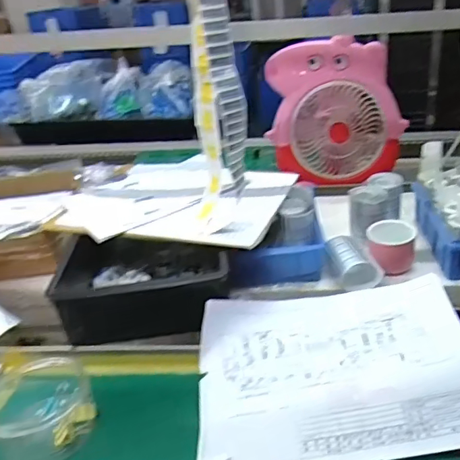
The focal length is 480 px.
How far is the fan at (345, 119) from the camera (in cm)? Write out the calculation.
Edges: (339, 35), (339, 185)
Physical span ≈ 28.6 cm
Span in pixels = 185 − 35 = 150 px
Depth = focal length × physical span ÷ span in pixels = 480 × 28.6 ÷ 150 = 91.5 cm
